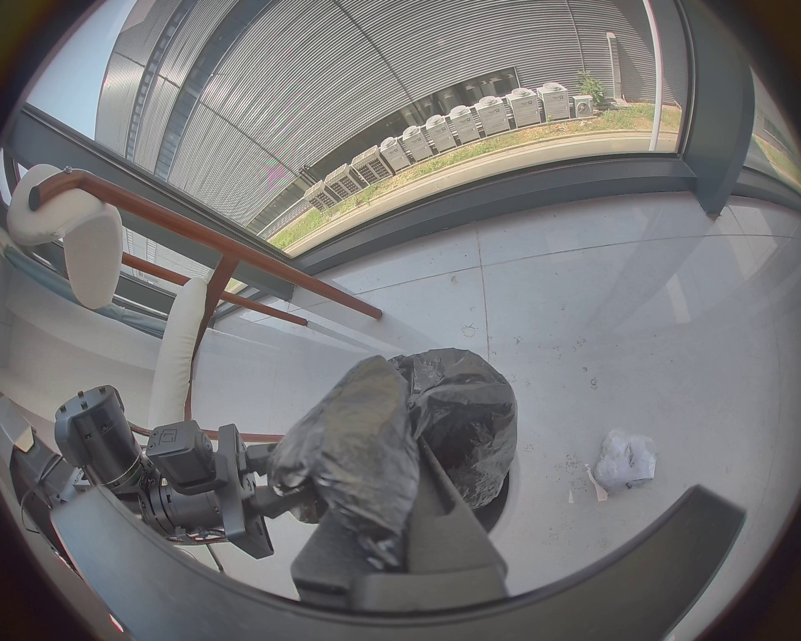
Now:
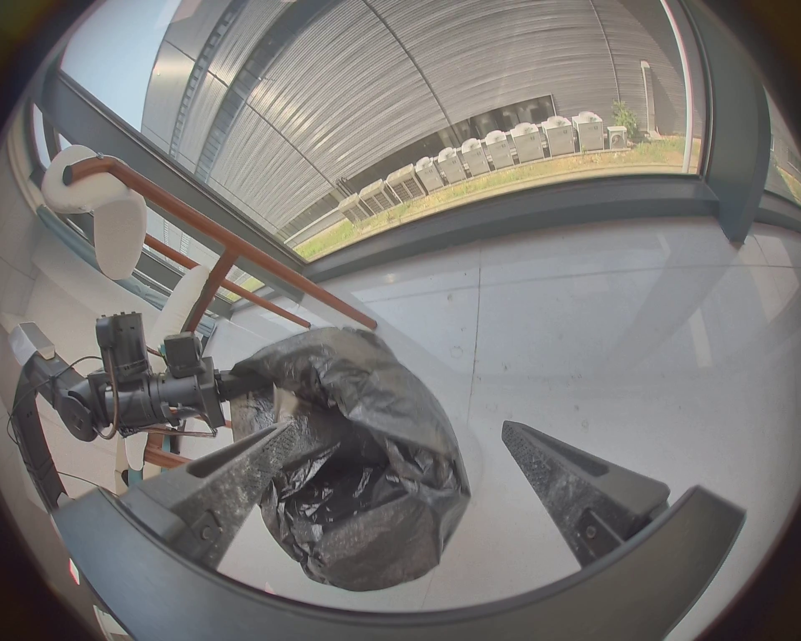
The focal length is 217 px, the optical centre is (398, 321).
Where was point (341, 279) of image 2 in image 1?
[333, 271]
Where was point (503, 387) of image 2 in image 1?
[517, 358]
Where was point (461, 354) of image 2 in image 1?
[474, 333]
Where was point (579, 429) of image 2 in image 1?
[589, 387]
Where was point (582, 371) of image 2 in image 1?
[585, 336]
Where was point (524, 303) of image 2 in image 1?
[526, 279]
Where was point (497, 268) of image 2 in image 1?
[496, 247]
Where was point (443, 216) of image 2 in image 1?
[436, 200]
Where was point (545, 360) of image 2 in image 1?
[552, 330]
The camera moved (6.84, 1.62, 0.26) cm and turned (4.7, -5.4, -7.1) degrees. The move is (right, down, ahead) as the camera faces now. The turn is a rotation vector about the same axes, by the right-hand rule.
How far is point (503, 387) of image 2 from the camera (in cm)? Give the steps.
Match in image 1: (517, 358)
Lens distortion: too large to triangulate
Estimated depth: about 35.0 cm
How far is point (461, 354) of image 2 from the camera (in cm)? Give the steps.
Match in image 1: (474, 333)
Lens distortion: small
Without the rotation = (474, 333) rotated by (-4.7, 5.4, 7.1) degrees = (495, 363)
Shift in x = 495 - 461 = 34 px
Pixels from centre = 495 - 398 = 97 px
Depth = (focal length * move right - pixels from centre * move ahead) / shift = (217 * 6.84 - 97 * 0.26) / 34 = (1484.28 - 25.22) / 34 = 1459.06 / 34 = 42.9 cm
